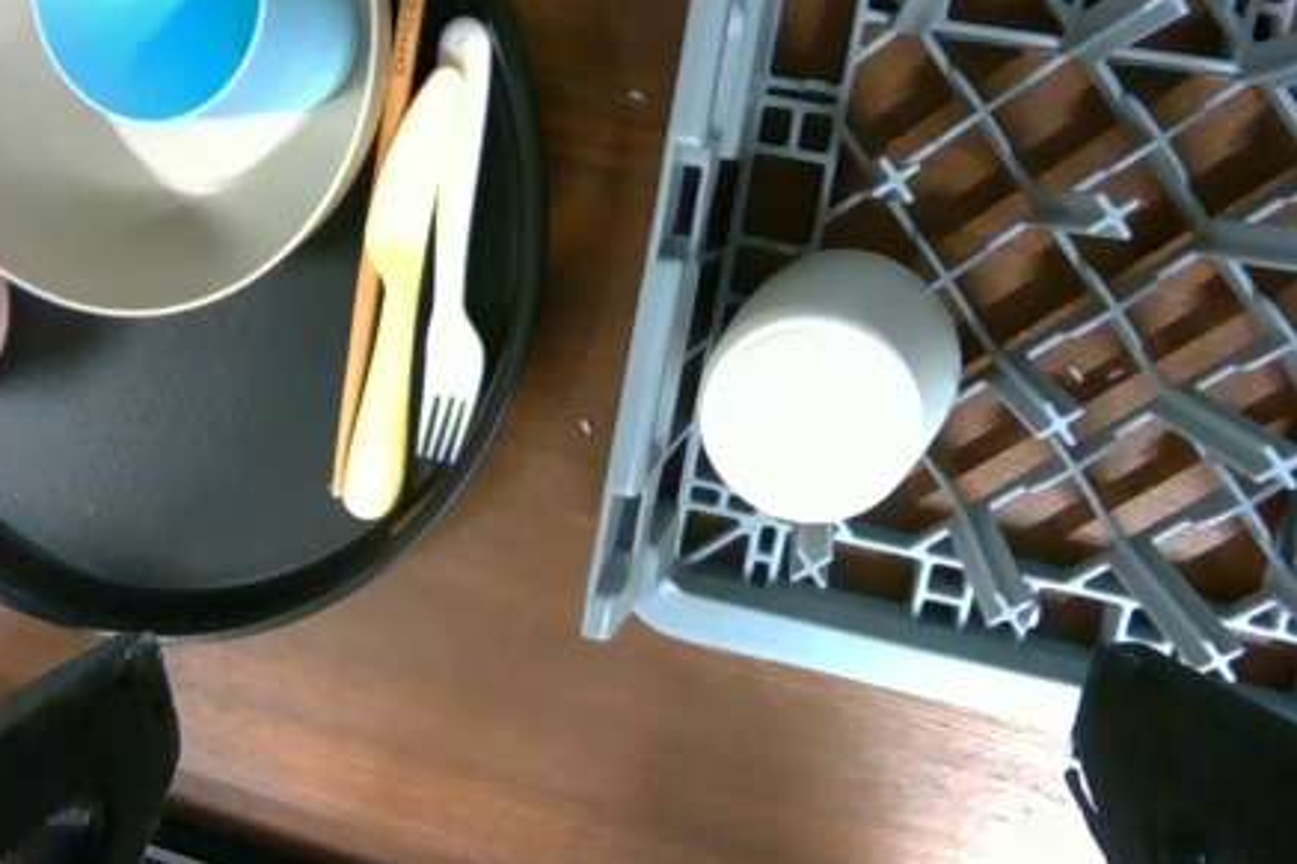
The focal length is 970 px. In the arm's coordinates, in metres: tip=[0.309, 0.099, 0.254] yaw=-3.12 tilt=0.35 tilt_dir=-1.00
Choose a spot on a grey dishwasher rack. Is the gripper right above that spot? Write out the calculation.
Grey dishwasher rack: pixel (933, 636)
Where the gripper would land: (741, 394)
Offset right in the image ~ 0.063 m
Offset up in the image ~ -0.099 m
Image right, in the arm's axes = (cos(yaw), sin(yaw)) = (cos(-3.12), sin(-3.12)) = (-1.000, -0.022)
Image up, in the arm's axes = (-sin(yaw), cos(yaw)) = (0.022, -1.000)
Move = offset right * image right + offset up * image up = 0.063 * (-1.000, -0.022) + (-0.099) * (0.022, -1.000) = (-0.065, 0.098) m
New position = tip + move = (0.309, 0.099) + (-0.065, 0.098) = (0.244, 0.197) m
Distance to move = sqrt((-0.065)**2 + 0.098**2) = 0.118 m
Lined up (within 0.02 m)? 0.118 >= 0.02, so no
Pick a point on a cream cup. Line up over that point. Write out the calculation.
Cream cup: pixel (829, 387)
Where the gripper would land: (741, 394)
Offset right in the image ~ 0.022 m
Offset up in the image ~ 0.004 m
Image right, in the arm's axes = (cos(yaw), sin(yaw)) = (cos(-3.12), sin(-3.12)) = (-1.000, -0.022)
Image up, in the arm's axes = (-sin(yaw), cos(yaw)) = (0.022, -1.000)
Move = offset right * image right + offset up * image up = 0.022 * (-1.000, -0.022) + 0.004 * (0.022, -1.000) = (-0.022, -0.004) m
New position = tip + move = (0.309, 0.099) + (-0.022, -0.004) = (0.287, 0.095) m
Distance to move = sqrt((-0.022)**2 + (-0.004)**2) = 0.022 m
Lined up before moving (within 0.02 m)? 0.022 >= 0.02, so no
